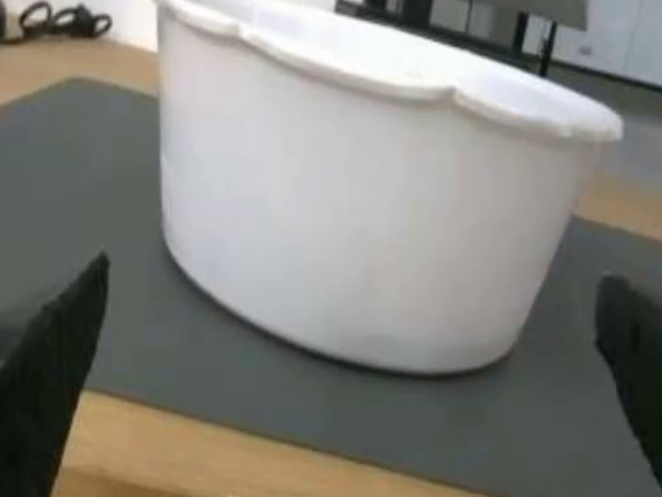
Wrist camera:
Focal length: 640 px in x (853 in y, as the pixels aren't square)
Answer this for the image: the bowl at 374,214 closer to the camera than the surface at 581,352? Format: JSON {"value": true}
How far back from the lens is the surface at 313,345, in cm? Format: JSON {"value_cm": 26.7}
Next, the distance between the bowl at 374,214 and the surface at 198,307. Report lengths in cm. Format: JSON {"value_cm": 9.4}
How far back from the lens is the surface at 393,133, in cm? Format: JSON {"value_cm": 22.7}
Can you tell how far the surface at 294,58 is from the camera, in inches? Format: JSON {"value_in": 8.6}
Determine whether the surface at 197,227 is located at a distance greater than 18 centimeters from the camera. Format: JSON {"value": true}
